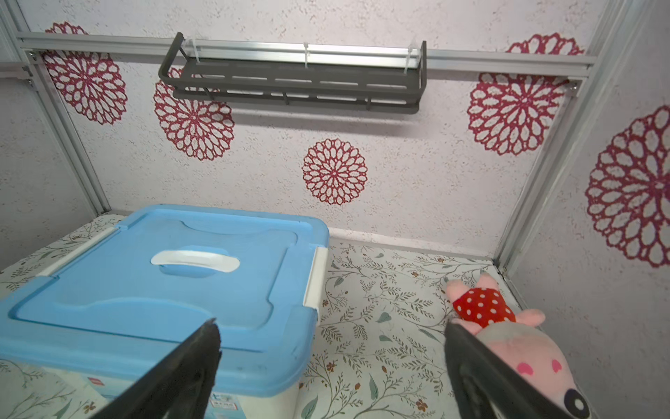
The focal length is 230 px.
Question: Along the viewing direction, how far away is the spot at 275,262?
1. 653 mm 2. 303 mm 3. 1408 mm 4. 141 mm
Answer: 2

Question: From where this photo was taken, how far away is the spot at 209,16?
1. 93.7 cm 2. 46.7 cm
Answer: 2

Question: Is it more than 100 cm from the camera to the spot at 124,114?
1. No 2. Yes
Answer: 1

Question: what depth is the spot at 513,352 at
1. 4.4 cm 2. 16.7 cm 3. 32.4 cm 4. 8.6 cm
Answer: 3

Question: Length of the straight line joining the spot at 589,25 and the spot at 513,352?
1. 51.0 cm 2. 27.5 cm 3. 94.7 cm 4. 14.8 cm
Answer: 1

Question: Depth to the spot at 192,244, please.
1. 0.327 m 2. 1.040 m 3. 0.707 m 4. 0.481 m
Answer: 1

